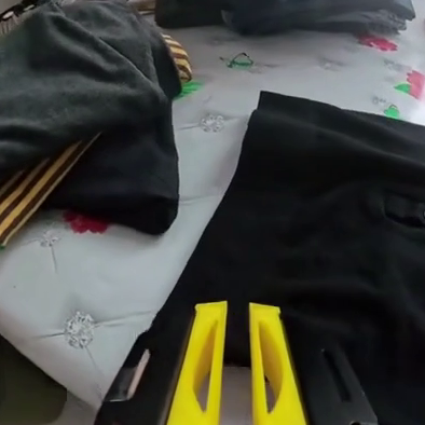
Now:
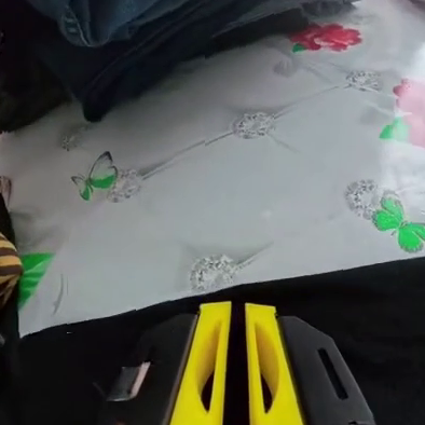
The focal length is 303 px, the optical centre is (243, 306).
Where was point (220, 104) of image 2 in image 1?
[313, 53]
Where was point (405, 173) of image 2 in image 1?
[403, 102]
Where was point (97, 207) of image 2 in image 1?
[237, 72]
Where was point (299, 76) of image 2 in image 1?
[357, 55]
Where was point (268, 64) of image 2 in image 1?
[341, 44]
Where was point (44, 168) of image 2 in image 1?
[195, 50]
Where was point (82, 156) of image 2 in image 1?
[226, 51]
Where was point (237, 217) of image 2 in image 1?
[318, 93]
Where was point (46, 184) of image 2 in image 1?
[198, 56]
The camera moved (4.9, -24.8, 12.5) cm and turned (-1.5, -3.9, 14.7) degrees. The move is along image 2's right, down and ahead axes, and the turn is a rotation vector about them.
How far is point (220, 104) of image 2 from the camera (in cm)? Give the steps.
Match in image 1: (313, 53)
Lens distortion: too large to triangulate
Depth ≈ 23.0 cm
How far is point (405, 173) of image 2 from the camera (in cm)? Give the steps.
Match in image 1: (403, 102)
Lens distortion: too large to triangulate
Depth ≈ 18.7 cm
